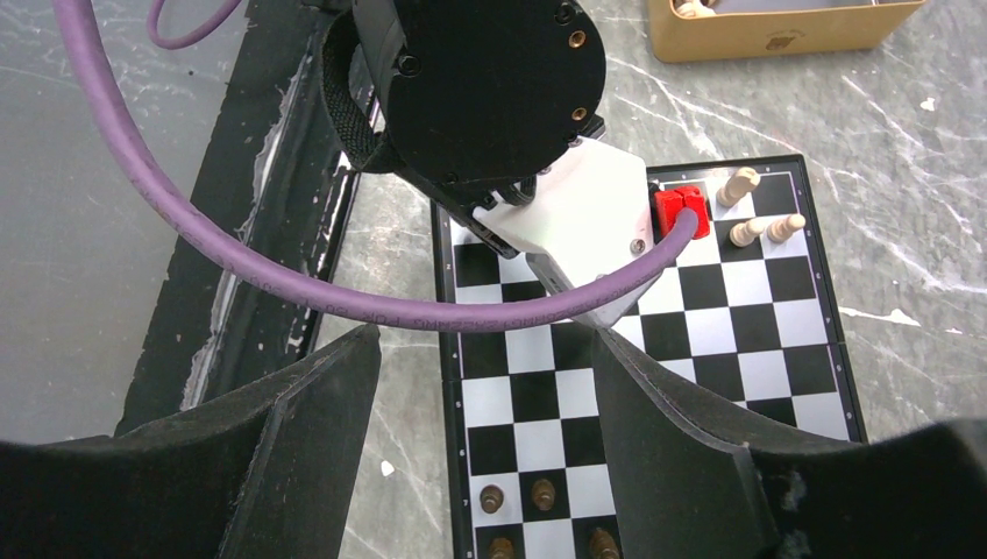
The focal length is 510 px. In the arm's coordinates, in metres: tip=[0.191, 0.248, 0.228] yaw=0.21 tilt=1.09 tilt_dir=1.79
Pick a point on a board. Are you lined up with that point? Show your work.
Board: pixel (735, 319)
Where the gripper would land if lowered vertically: (483, 340)
Error right in the picture ≈ 0.164 m
Error up in the picture ≈ 0.034 m
Picture right, in the arm's axes = (cos(yaw), sin(yaw)) = (cos(0.21), sin(0.21)) = (0.978, 0.208)
Picture up, in the arm's axes = (-sin(yaw), cos(yaw)) = (-0.208, 0.978)
Move = error right · picture right + error up · picture up = 0.164 · (0.978, 0.208) + 0.034 · (-0.208, 0.978) = (0.153, 0.067) m
New position = tip + move = (0.191, 0.248) + (0.153, 0.067) = (0.344, 0.315) m
Distance to move = √(0.153² + 0.067²) = 0.167 m
Lined up (within 0.02 m)? 0.167 ≥ 0.02, so no
